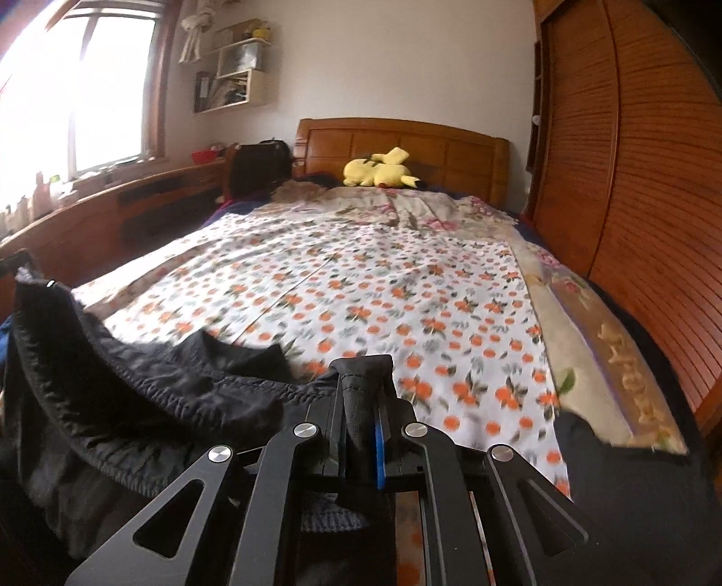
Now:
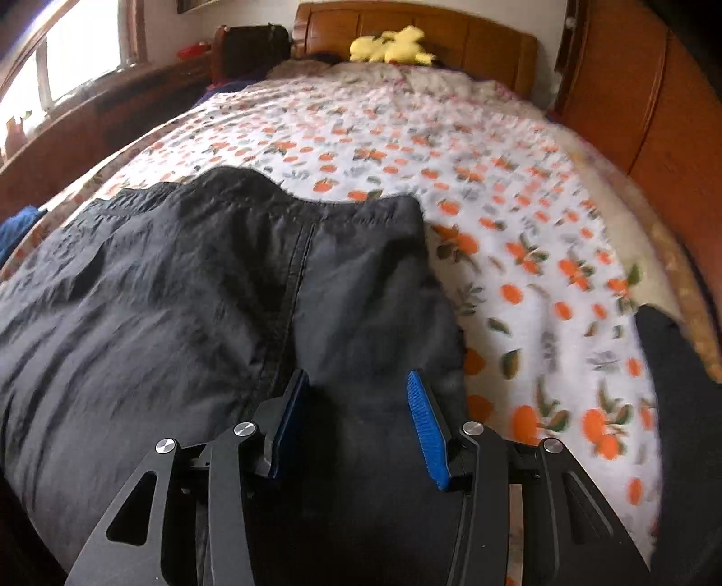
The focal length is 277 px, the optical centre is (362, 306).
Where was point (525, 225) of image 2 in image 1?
[473, 364]
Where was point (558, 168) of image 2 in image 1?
[513, 297]
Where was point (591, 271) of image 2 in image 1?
[525, 391]
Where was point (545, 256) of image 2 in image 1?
[485, 388]
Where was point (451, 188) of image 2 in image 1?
[417, 342]
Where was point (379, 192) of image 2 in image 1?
[364, 351]
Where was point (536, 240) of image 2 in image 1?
[480, 376]
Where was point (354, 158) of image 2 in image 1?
[347, 317]
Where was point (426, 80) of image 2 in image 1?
[410, 205]
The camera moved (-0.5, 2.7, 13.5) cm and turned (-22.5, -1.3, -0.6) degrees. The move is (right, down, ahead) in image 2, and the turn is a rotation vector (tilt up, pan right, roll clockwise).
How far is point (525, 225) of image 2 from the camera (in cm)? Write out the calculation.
Same point in image 1: (473, 364)
Lens distortion: too large to triangulate
Depth ≈ 26.7 cm
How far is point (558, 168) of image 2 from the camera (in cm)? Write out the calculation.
Same point in image 1: (513, 297)
Lens distortion: too large to triangulate
Depth ≈ 37.1 cm
